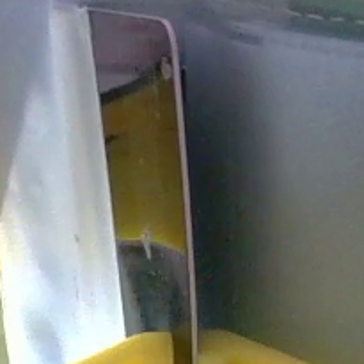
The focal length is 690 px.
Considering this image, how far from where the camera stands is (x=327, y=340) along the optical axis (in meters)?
0.094

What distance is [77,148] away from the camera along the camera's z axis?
11.6 cm

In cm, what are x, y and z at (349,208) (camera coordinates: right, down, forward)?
(2.0, 0.3, 8.4)

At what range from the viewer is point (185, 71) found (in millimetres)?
99

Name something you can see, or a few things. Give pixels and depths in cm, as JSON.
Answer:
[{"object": "thin pale card", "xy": [80, 199], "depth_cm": 11.9}]

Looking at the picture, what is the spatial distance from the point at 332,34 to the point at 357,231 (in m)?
0.024

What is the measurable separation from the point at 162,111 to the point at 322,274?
0.031 meters

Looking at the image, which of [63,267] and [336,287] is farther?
[63,267]

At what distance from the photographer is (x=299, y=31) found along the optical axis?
8.4 centimetres

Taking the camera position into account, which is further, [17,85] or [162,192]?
[17,85]

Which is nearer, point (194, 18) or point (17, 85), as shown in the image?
point (194, 18)

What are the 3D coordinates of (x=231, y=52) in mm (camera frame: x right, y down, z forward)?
(7, -18, 93)

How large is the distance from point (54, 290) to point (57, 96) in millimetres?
40

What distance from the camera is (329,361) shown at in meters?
0.096

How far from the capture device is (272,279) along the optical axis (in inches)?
3.91

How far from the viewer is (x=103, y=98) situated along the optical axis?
107 mm

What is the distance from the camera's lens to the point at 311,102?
8.4cm
